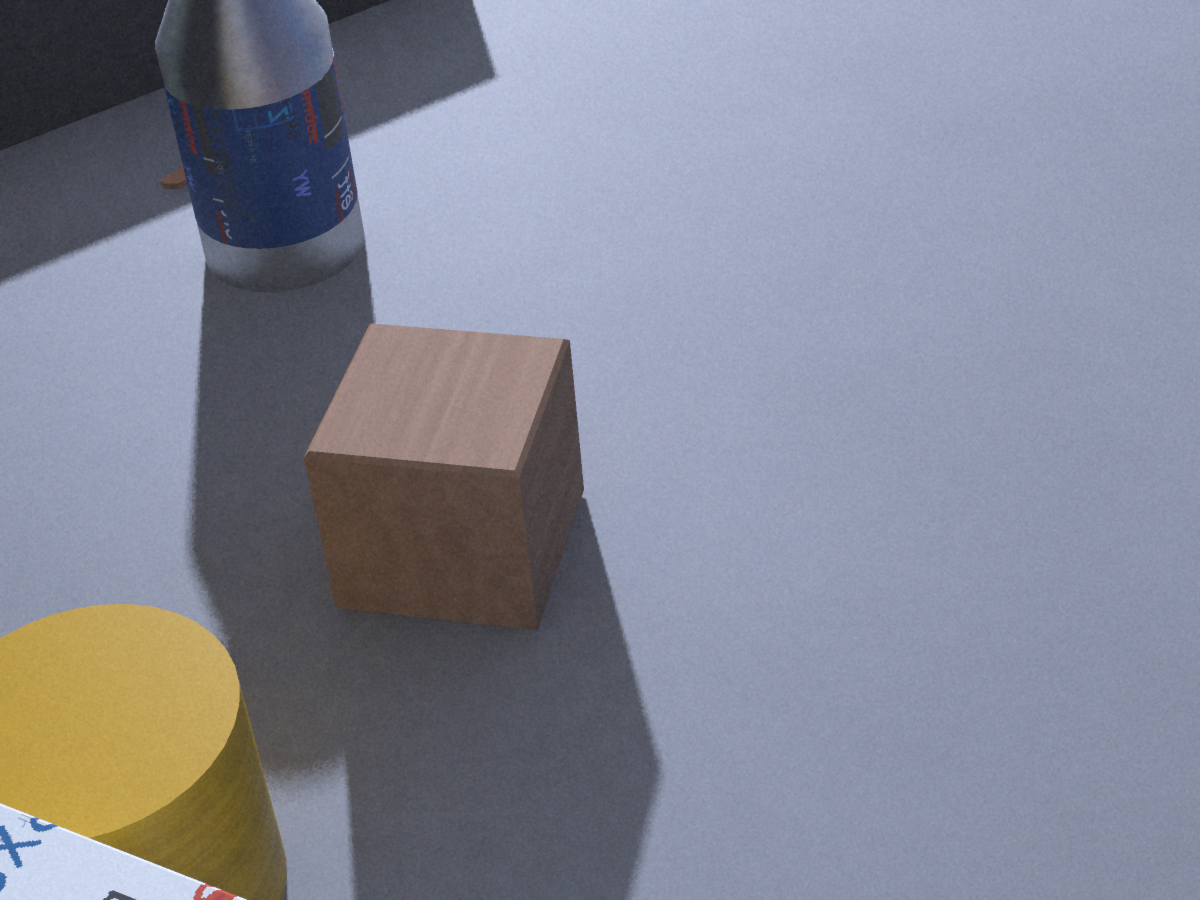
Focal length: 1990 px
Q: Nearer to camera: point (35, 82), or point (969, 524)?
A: point (969, 524)
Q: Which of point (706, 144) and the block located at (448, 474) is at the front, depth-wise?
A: the block located at (448, 474)
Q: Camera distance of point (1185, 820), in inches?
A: 15.8 inches
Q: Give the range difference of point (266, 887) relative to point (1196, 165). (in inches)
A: -7.4 inches
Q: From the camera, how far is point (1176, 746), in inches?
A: 16.3 inches
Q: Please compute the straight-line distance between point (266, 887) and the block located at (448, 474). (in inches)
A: 3.7 inches
